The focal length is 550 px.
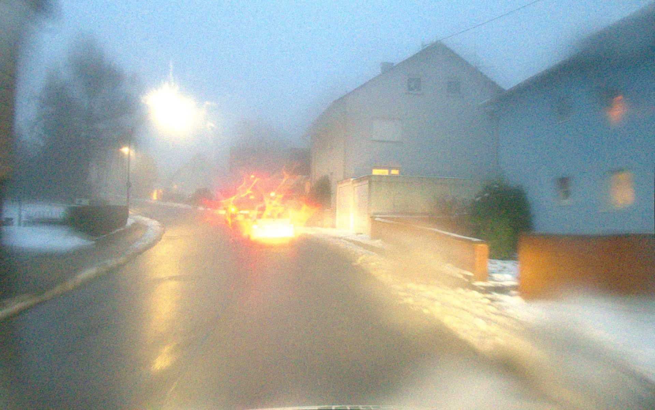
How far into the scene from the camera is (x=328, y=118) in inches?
1470

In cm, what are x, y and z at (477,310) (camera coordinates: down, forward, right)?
(145, 773, 202)

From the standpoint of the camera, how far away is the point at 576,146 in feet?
61.0

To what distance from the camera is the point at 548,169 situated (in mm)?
20308

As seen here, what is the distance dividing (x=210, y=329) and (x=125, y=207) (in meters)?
21.2

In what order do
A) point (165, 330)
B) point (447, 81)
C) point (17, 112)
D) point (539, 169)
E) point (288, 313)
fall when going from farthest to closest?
1. point (447, 81)
2. point (539, 169)
3. point (17, 112)
4. point (288, 313)
5. point (165, 330)

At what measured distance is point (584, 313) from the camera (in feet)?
25.4

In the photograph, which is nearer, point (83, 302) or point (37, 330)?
point (37, 330)

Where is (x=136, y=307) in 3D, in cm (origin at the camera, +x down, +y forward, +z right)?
(149, 814, -291)

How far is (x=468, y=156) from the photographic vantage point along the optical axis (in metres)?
32.9

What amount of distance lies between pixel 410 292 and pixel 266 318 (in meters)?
2.78

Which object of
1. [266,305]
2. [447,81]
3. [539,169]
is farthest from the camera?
[447,81]

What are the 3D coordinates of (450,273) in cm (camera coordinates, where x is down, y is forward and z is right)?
(143, 1149, 246)

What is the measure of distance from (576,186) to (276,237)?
33.5 feet

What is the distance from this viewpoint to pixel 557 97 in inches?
778

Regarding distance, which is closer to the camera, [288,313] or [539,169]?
[288,313]

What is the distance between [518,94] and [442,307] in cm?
1713

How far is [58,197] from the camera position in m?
44.8

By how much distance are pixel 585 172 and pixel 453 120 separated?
15.3 m

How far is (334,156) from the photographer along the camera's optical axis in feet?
115

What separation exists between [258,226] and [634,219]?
11.5 metres

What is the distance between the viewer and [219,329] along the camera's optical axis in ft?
22.4

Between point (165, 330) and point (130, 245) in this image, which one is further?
point (130, 245)
